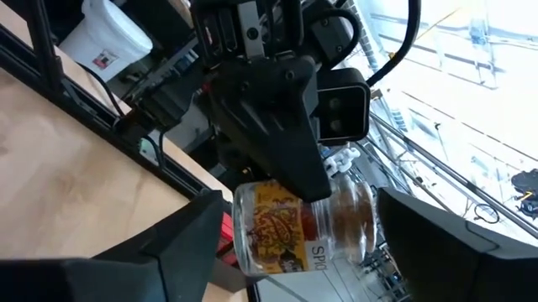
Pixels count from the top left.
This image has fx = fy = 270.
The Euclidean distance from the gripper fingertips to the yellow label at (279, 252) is 22 millimetres.
